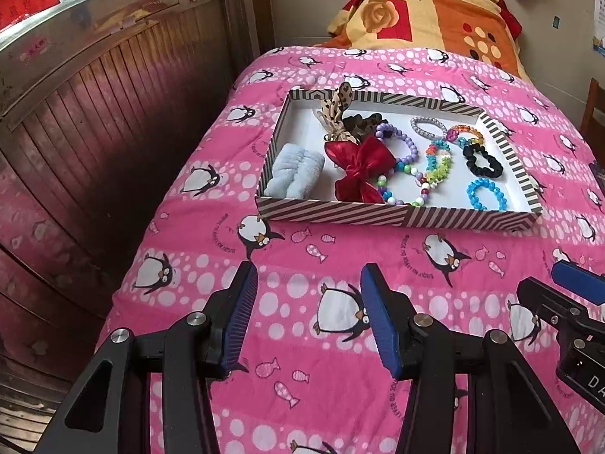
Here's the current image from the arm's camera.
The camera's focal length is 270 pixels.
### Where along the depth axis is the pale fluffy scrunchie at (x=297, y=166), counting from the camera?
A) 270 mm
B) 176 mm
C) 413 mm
A) 270 mm

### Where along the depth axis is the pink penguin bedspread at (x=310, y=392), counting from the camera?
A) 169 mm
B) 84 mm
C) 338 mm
A) 169 mm

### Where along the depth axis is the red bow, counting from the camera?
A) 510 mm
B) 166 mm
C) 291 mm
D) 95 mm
C) 291 mm

